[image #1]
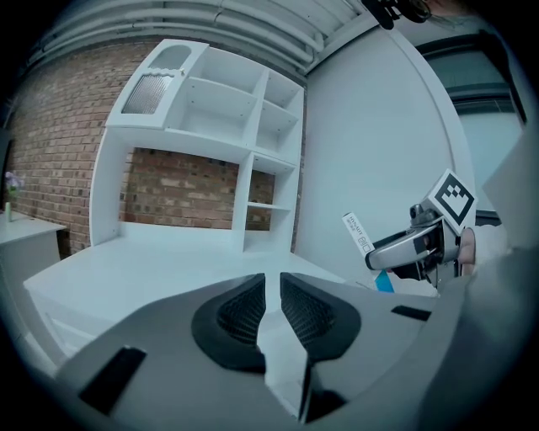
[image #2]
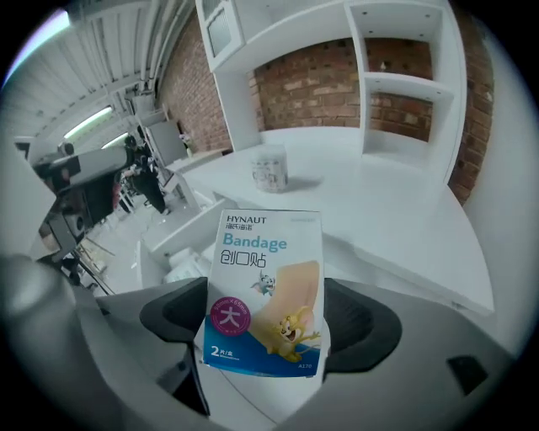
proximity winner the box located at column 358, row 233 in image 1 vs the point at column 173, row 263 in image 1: The box located at column 358, row 233 in image 1
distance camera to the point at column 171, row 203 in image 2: 233.7 cm
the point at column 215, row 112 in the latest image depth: 104.8 cm
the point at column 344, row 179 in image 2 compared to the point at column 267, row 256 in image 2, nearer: The point at column 267, row 256 in image 2
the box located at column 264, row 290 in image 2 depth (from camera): 7.5 cm
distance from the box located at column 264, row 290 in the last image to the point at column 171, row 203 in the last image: 305.5 cm
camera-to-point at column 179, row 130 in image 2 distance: 182.9 cm
